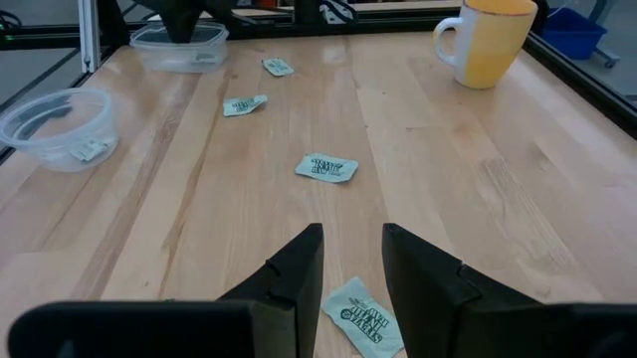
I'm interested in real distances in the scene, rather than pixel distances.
the point at x=61, y=227–the point at x=463, y=277 distance:
0.35 m
depth reading for the point at x=561, y=146:
0.36 m
viewer distance to the point at x=204, y=176:
0.34 m
